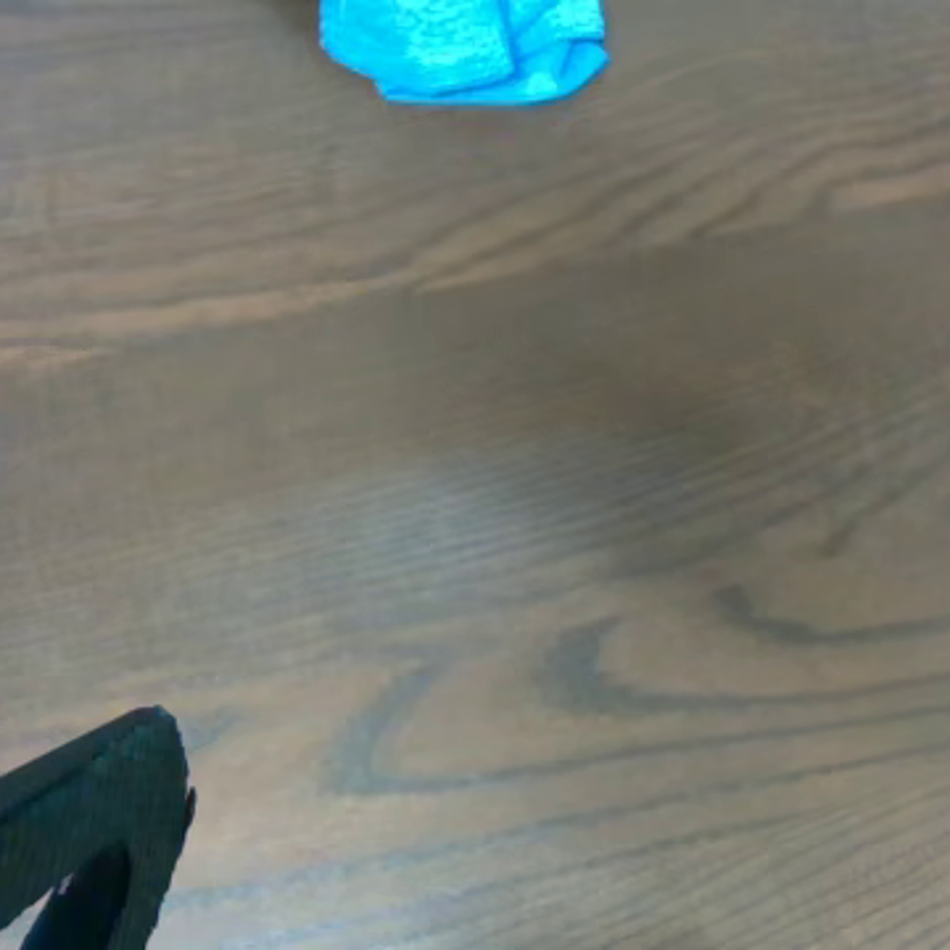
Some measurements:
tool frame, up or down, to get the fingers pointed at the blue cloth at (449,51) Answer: Up
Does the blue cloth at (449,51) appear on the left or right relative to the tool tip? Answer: Left
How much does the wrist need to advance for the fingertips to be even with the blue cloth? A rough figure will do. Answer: Approximately 423 millimetres
